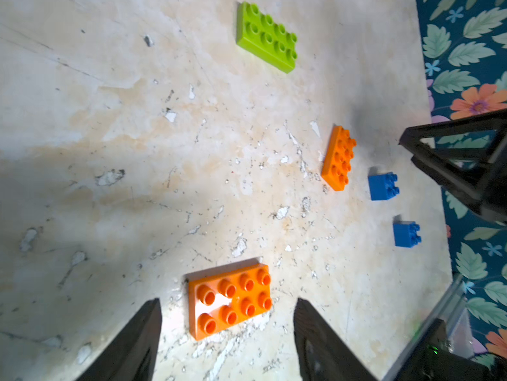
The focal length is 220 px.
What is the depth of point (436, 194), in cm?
48.0
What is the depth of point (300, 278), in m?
0.20
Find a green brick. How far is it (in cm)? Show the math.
Location: (264, 37)
Endpoints: (237, 19), (296, 53)
Size in pixels = sqrt((296 - 237)^2 + (53 - 19)^2) = 68 px
Physical size ≈ 6.2 cm
Distance = focal length * physical size / size in pixels = 220 * 6.2 / 68 = 20.1 cm
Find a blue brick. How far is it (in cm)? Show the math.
Location: (382, 188)
Endpoints: (369, 189), (394, 185)
Size in pixels = sqrt((394 - 369)^2 + (189 - 185)^2) = 25 px
Physical size ≈ 3.4 cm
Distance = focal length * physical size / size in pixels = 220 * 3.4 / 25 = 29.9 cm
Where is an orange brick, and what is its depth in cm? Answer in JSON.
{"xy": [229, 297], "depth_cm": 14.2}
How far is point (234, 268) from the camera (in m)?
0.16
